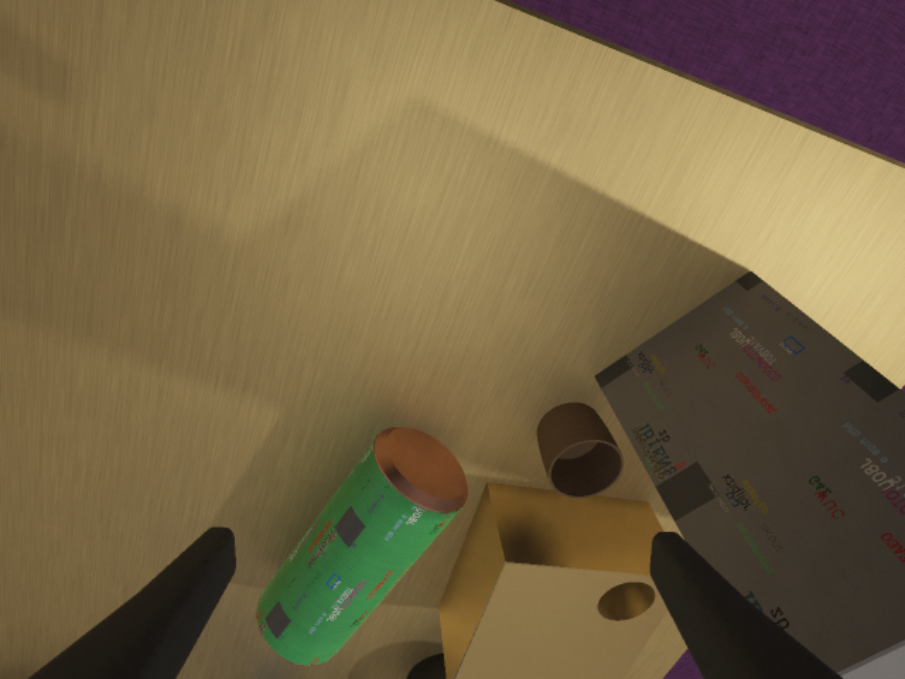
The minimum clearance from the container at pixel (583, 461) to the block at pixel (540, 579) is 2.5 centimeters.
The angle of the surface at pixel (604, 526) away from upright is 0°.
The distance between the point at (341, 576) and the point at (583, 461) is 13.7 centimeters.
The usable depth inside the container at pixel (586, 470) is 2.7 centimeters.
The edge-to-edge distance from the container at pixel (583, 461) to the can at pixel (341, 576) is 4.0 centimeters.
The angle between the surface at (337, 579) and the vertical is 64°.
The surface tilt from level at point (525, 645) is 0°.
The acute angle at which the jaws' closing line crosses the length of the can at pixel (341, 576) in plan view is 57°.
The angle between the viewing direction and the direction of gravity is 31°.
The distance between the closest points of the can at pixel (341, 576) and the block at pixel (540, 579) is 2.6 centimeters.
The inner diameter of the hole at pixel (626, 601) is 3.1 centimeters.
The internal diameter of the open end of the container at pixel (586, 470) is 3.5 centimeters.
